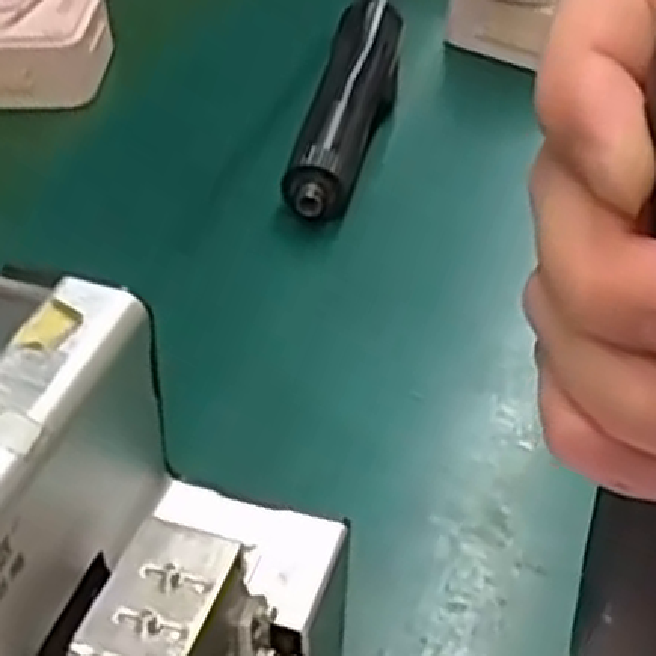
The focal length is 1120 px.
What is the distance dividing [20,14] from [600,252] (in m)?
0.605

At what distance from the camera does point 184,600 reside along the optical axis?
263 mm

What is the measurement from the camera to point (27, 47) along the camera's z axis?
67.2 cm

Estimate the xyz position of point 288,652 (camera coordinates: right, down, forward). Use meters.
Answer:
(-0.010, 0.084, 0.287)

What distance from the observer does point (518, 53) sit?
715 mm

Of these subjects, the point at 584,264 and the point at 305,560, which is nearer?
the point at 584,264

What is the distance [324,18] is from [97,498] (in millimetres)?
967

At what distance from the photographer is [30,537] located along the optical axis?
0.293 meters

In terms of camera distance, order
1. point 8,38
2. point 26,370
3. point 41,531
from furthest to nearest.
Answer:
point 8,38 → point 41,531 → point 26,370

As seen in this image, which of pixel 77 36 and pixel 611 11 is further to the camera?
pixel 77 36

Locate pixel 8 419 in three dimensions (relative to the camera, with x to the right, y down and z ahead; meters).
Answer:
(-0.069, 0.020, 0.246)

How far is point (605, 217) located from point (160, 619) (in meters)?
0.144

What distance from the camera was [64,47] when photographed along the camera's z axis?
0.678 meters

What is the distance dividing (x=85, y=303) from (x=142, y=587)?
7.0 cm

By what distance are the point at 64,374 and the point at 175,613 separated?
6.1 centimetres

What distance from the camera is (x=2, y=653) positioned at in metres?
0.272

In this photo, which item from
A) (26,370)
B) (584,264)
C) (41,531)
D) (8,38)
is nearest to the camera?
(584,264)

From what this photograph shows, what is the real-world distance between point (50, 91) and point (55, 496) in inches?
17.65

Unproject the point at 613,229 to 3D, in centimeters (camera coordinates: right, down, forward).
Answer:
(4.5, -1.6, 17.5)

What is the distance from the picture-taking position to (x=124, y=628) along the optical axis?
25.6cm

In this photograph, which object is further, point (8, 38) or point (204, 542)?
point (8, 38)

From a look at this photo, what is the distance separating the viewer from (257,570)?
298 millimetres

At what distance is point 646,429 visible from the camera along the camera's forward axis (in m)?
0.181
